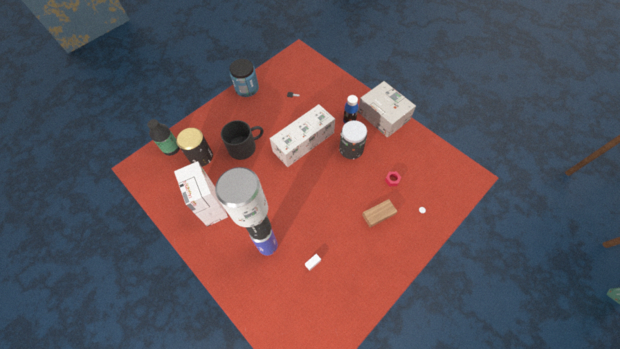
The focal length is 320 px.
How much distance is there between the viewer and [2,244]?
1.553m

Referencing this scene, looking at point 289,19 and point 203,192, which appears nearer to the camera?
point 203,192

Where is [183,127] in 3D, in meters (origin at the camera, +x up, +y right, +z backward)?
(0.156, -0.419, -1.050)

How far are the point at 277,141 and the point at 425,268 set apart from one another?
38.24 inches

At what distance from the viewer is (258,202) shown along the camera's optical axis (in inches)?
21.35

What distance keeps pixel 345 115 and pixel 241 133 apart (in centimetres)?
33.6

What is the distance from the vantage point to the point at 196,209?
2.578 feet

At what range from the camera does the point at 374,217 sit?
0.867 metres

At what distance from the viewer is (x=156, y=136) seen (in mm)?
914

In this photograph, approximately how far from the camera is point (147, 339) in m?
1.347

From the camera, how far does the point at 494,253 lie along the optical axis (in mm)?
1482

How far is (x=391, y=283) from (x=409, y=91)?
1.438 m

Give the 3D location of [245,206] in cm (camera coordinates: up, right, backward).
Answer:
(-5.1, -10.4, -51.7)

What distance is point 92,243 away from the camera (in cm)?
154.6

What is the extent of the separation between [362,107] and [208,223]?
586mm

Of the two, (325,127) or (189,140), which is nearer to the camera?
(189,140)

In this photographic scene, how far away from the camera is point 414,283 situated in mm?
1427

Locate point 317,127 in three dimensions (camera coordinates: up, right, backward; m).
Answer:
(0.139, 0.022, -0.945)

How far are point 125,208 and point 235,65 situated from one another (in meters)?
1.059

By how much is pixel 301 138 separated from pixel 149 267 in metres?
1.062

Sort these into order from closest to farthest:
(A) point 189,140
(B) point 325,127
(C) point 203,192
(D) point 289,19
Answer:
(C) point 203,192, (A) point 189,140, (B) point 325,127, (D) point 289,19

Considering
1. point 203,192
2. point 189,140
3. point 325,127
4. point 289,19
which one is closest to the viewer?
point 203,192
